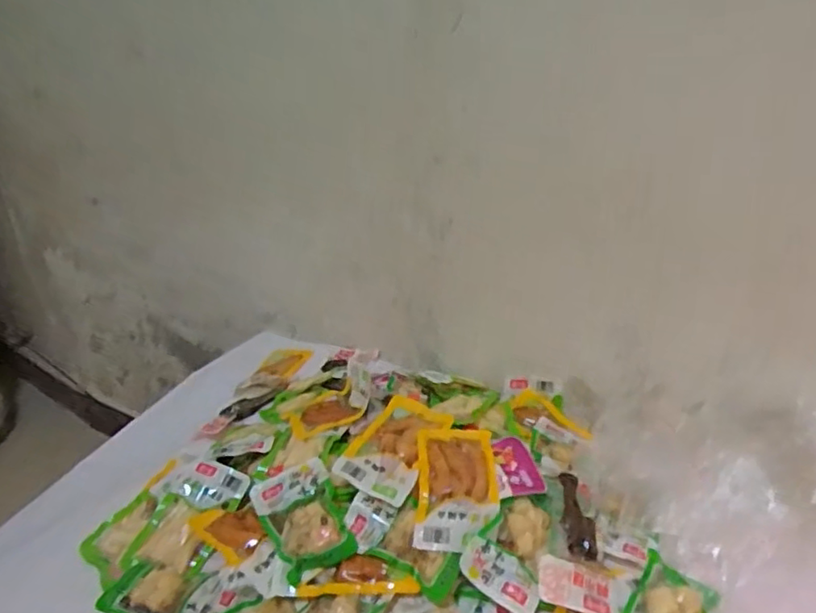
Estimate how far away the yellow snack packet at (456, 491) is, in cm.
62.4
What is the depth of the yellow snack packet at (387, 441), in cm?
66.7
